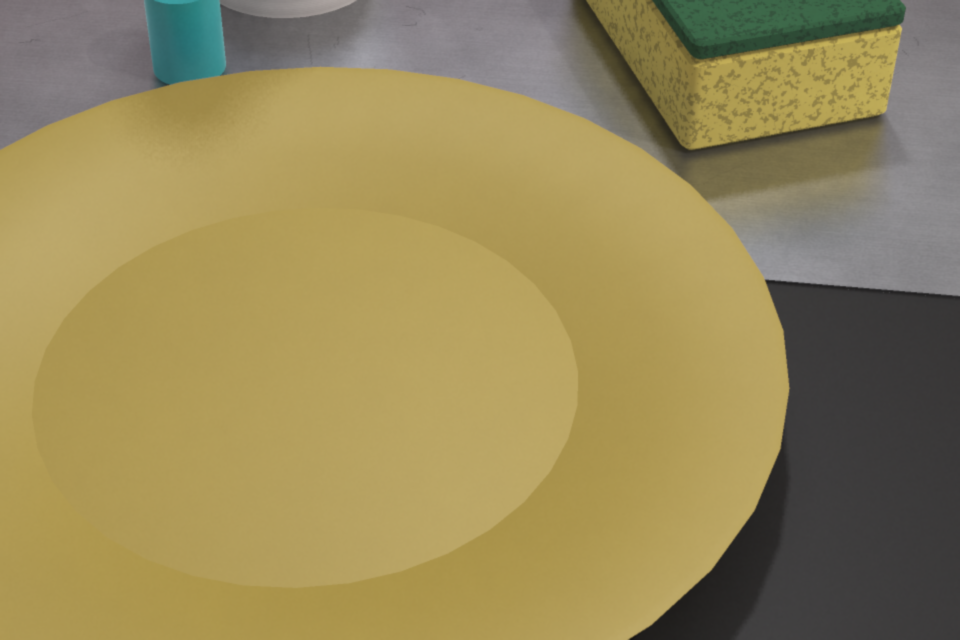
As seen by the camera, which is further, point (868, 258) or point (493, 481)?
point (868, 258)

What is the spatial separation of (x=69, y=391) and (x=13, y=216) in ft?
0.205

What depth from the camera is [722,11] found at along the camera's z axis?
1.670 feet

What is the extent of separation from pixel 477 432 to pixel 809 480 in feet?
0.262

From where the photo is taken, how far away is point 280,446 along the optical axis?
16.86 inches

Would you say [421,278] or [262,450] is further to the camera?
[421,278]

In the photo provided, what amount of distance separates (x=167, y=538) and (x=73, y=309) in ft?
0.278

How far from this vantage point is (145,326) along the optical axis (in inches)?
18.09

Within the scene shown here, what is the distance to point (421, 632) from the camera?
0.378 metres

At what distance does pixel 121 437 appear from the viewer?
43.0 cm

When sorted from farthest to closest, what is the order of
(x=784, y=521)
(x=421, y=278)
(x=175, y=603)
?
1. (x=421, y=278)
2. (x=784, y=521)
3. (x=175, y=603)

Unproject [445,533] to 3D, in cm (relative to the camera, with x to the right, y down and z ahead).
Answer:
(-0.8, 4.8, 40.8)

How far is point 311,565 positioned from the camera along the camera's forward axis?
40.1 cm

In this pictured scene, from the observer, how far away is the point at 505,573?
39.3cm

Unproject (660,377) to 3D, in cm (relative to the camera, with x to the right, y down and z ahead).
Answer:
(4.4, 1.4, 43.7)

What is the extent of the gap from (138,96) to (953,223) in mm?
232

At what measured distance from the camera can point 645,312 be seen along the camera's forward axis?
45.5cm

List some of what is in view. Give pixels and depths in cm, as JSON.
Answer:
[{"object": "plate", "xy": [367, 368], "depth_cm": 44.8}]
